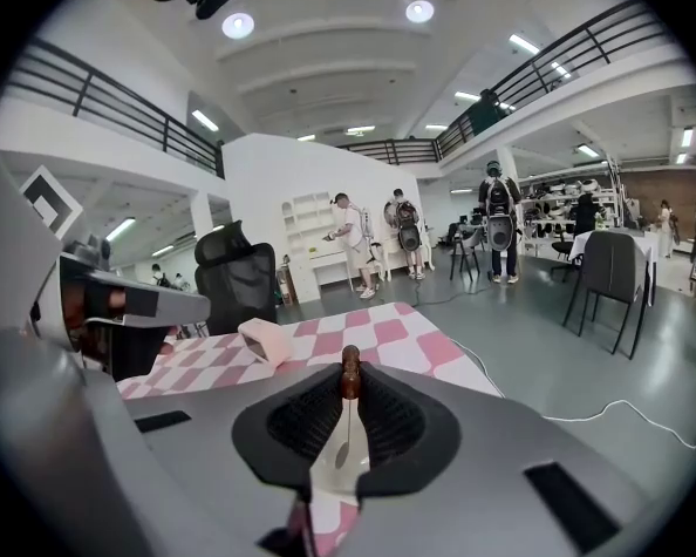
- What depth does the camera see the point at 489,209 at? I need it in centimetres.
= 188.8
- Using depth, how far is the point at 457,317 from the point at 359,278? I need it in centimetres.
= 257.8
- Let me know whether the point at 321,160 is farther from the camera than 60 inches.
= yes
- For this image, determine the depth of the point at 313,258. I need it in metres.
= 3.134
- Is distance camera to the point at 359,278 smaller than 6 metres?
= yes
